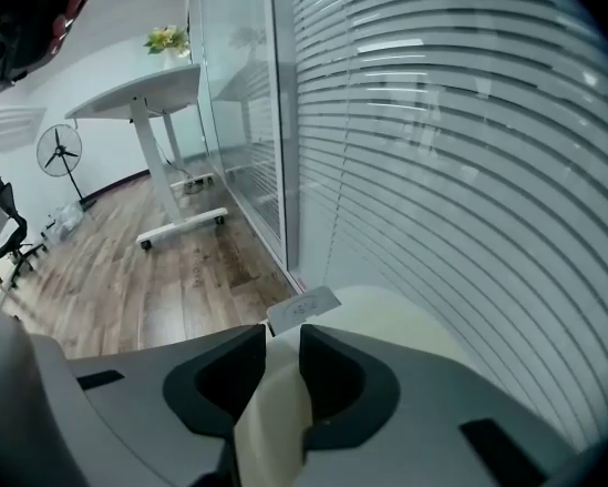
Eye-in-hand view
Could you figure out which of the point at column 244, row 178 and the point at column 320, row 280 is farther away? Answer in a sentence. It would be the point at column 244, row 178.
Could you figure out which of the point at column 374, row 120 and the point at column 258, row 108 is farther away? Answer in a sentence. It would be the point at column 258, row 108.
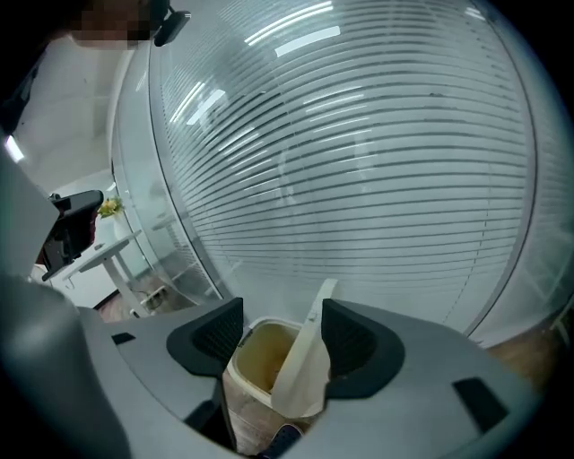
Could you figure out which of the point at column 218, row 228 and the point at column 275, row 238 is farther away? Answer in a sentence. It would be the point at column 218, row 228.
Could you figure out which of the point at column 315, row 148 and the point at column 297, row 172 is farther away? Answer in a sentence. It would be the point at column 297, row 172.
